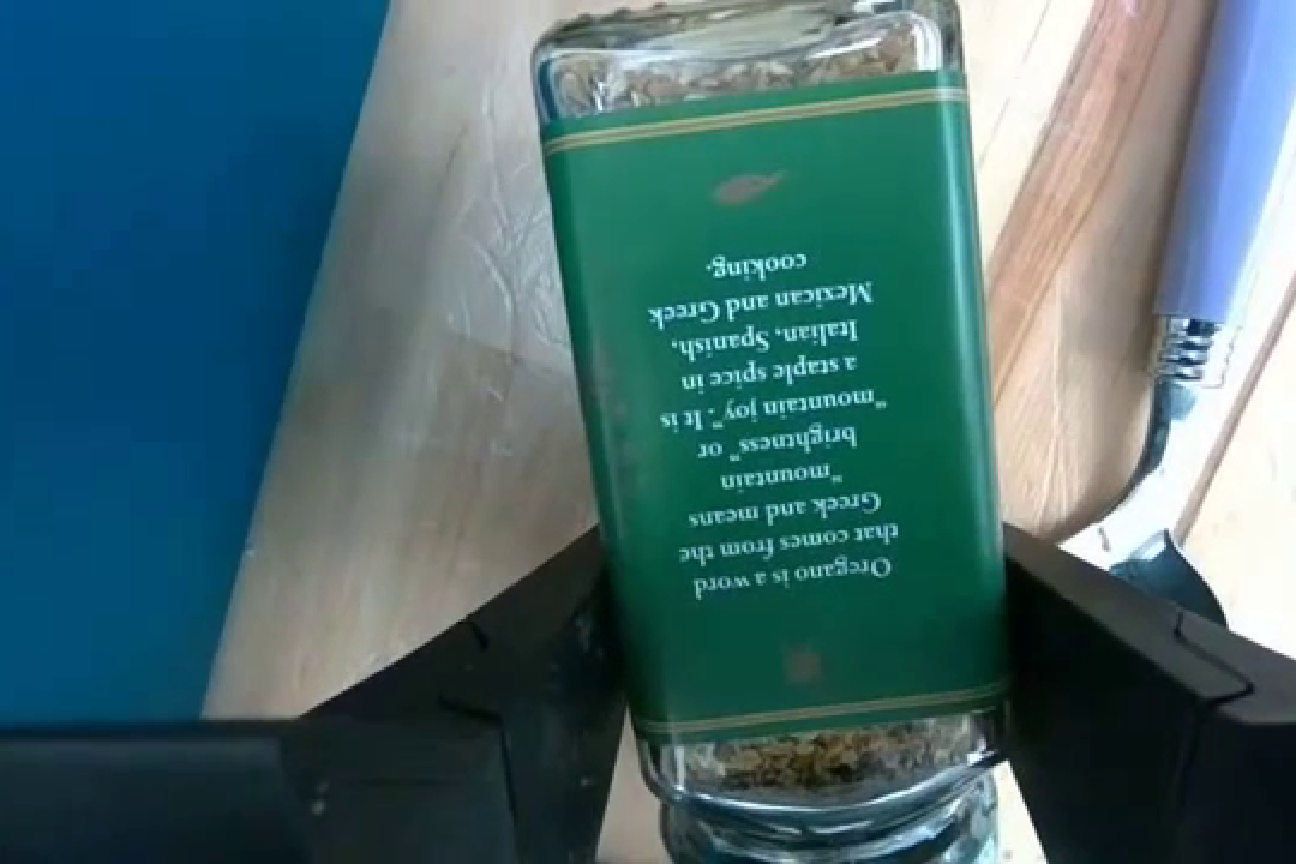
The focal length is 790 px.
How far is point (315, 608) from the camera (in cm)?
13.0
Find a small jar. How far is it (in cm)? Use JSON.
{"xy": [757, 118], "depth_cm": 7.4}
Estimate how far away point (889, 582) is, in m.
0.080
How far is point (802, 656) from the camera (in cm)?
8.2
